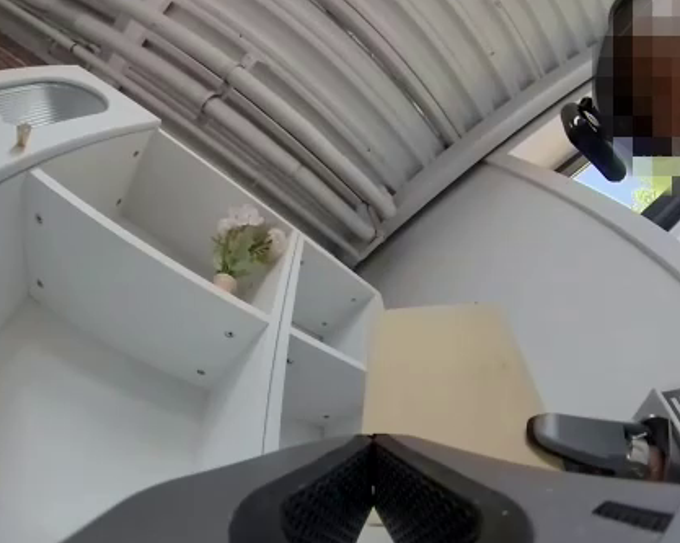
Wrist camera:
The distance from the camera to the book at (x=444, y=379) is 19.6 cm.
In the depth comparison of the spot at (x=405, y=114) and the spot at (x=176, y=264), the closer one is the spot at (x=176, y=264).
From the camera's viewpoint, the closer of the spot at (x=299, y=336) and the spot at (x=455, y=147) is the spot at (x=299, y=336).
